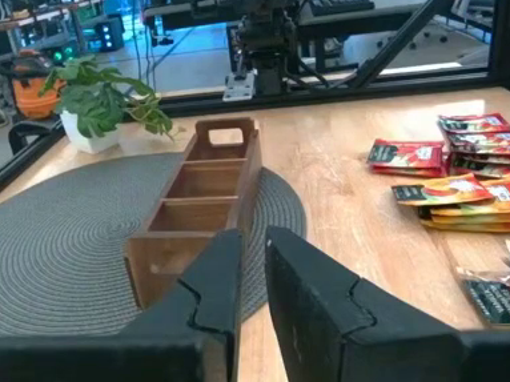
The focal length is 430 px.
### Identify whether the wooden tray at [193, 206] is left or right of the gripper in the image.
Left

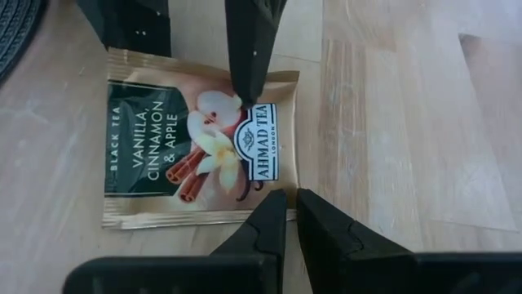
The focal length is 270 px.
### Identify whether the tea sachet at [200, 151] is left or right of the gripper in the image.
Left

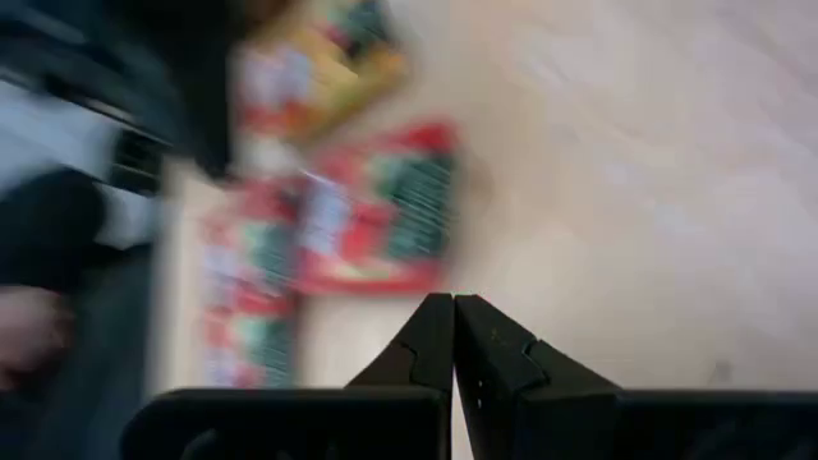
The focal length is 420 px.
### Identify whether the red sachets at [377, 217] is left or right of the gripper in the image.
Left

